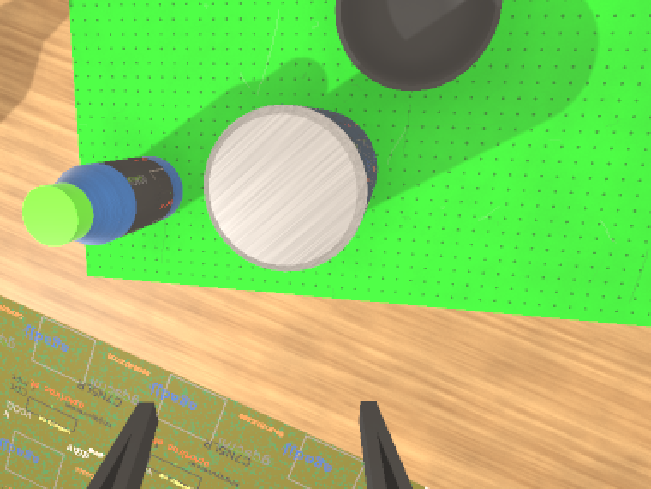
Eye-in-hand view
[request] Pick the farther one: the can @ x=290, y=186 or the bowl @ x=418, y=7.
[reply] Ranking the can @ x=290, y=186 and the bowl @ x=418, y=7 by depth, the farther comes out as the bowl.
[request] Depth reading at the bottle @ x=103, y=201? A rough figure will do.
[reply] The bottle @ x=103, y=201 sits 26 cm from the camera.
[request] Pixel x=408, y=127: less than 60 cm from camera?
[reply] Yes.
